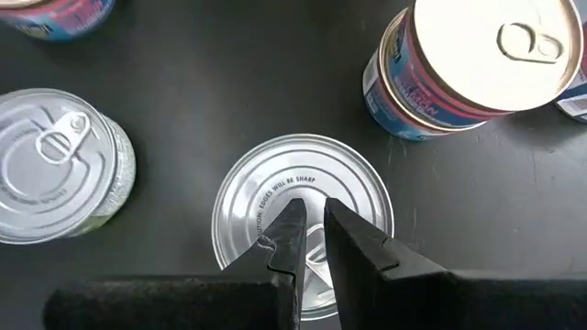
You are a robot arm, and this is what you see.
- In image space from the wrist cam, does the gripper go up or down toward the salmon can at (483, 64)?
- Shift up.
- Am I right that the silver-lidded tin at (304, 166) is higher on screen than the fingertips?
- Yes.
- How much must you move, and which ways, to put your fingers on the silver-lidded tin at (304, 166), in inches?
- 0.2 inches to the left, 0.1 inches up and 1.6 inches forward from the fingertips.
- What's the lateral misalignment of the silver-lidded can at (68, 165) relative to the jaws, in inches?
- Something like 5.5 inches to the left.
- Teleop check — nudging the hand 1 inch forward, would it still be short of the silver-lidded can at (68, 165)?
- yes
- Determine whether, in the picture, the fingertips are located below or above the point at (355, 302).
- In the picture, the fingertips are above the point at (355, 302).
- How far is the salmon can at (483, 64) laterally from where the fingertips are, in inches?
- 3.3 inches to the right.
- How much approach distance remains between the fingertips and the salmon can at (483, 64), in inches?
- Looks like 2.3 inches.
